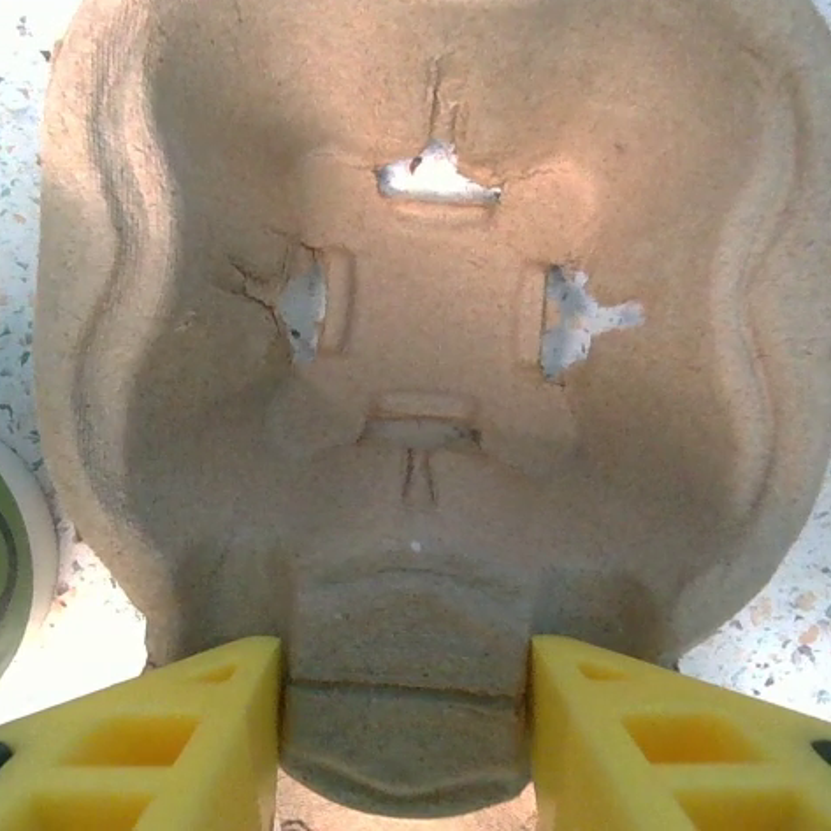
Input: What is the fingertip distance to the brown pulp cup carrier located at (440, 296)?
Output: 6.9 cm
